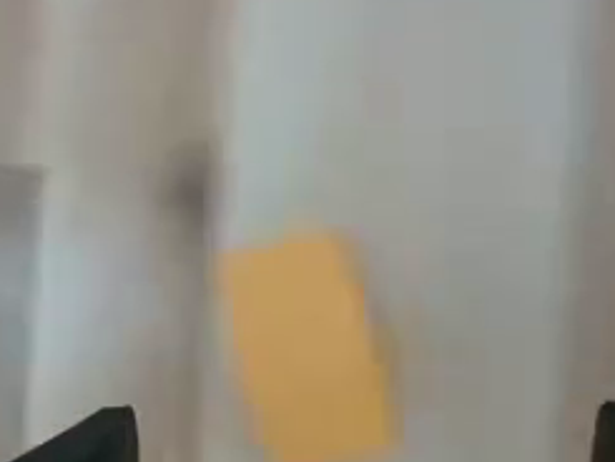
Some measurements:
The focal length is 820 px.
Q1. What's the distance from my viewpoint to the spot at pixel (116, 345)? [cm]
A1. Around 19.9 centimeters.

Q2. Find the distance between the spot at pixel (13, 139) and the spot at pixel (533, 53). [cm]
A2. 13.3 centimeters

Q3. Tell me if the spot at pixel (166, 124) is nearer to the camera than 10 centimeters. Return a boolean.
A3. false

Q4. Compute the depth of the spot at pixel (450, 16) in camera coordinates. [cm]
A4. I'd say 21.2 centimeters.

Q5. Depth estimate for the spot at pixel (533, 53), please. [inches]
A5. It's roughly 8.3 inches from the lens.

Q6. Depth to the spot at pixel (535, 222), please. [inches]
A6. 8.1 inches, roughly.

